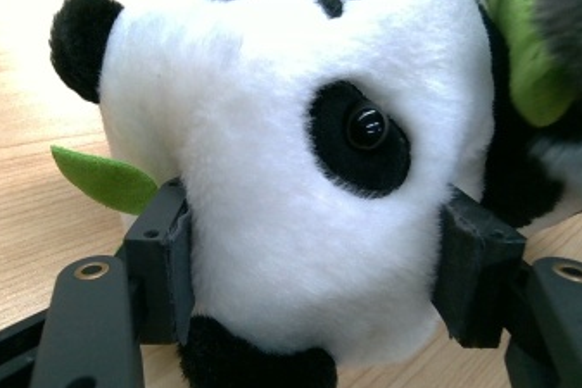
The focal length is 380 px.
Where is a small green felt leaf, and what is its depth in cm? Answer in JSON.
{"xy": [106, 178], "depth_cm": 10.2}
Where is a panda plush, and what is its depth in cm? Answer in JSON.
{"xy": [315, 100], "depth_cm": 7.2}
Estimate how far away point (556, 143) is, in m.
0.09
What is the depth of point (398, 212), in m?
0.08
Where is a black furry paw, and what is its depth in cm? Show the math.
Position in the image: (237, 375)
Endpoints: (182, 360), (332, 360)
Span in the image = 332 - 182 = 150 px
Actual span ≈ 3.3 cm
Depth = focal length · actual span / span in the image = 380 · 3.3 / 150 = 8.4 cm
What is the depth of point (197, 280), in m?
0.09
